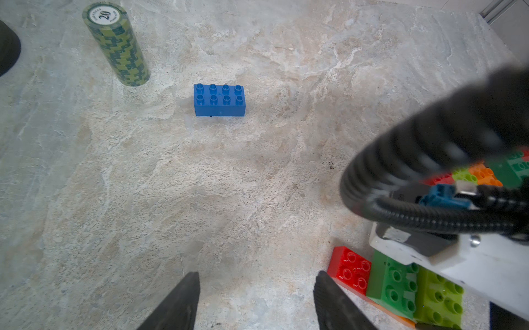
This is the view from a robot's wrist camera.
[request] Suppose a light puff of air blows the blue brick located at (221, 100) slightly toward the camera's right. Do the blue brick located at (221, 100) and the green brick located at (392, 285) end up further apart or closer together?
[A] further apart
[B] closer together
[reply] B
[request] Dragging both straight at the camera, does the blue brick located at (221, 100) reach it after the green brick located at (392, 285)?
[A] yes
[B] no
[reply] A
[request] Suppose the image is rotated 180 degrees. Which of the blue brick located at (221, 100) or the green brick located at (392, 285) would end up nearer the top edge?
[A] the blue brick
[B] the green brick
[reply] B
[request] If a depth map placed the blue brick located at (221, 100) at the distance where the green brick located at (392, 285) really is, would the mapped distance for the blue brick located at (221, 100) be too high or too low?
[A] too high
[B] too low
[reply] B
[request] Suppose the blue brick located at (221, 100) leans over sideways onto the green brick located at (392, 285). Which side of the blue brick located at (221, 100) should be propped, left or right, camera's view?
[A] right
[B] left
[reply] A
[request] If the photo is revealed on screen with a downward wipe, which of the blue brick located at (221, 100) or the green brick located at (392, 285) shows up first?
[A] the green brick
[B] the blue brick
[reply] B
